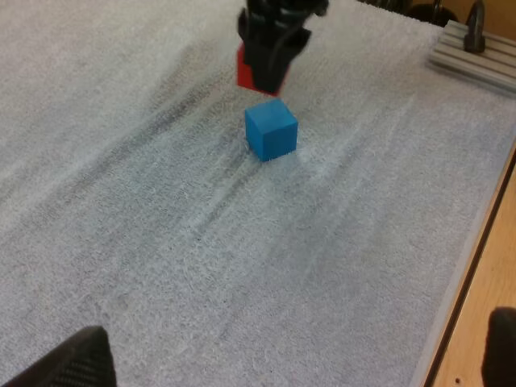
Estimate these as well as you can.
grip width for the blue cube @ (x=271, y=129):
0.053 meters
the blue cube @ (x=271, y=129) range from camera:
0.437 meters
